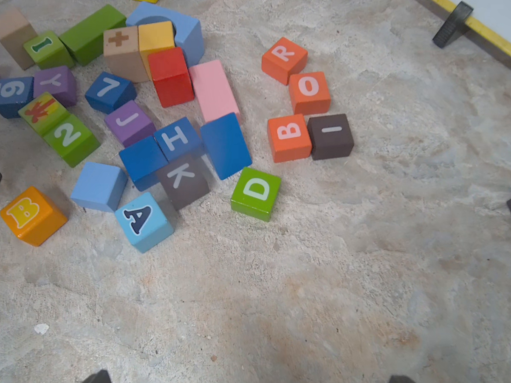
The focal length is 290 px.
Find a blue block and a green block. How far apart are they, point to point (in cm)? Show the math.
Blue block: at (223, 139), depth ~ 22.2 cm
Green block: at (82, 38), depth ~ 27.4 cm
Gap in the image plane ~ 17.5 cm
Depth gap = 27.4 - 22.2 = 5.2 cm
Straight-line distance = sqrt(gap in the image plane**2 + depth gap**2) = sqrt(17.5**2 + 5.2**2) = 18.3 cm
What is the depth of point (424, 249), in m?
0.21
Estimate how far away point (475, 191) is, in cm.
22.5
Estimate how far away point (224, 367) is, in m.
0.18
